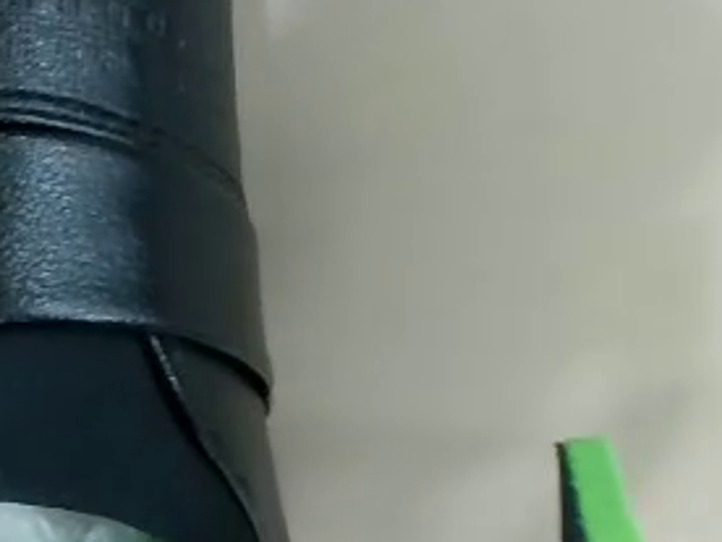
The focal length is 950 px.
Q: Which one is closer up, the surface at column 341, row 401 or the surface at column 87, row 6?
A. the surface at column 87, row 6 B. the surface at column 341, row 401
A: A
Q: Compute the norm of the vector from the surface at column 124, row 121 to the surface at column 362, row 260.
A. 5 cm B. 9 cm
A: B
Q: Estimate depth: the surface at column 286, row 179.
A. 12 cm B. 18 cm C. 8 cm D. 28 cm
A: B
Q: the depth at the surface at column 425, row 179?
A. 40 cm B. 19 cm
A: B
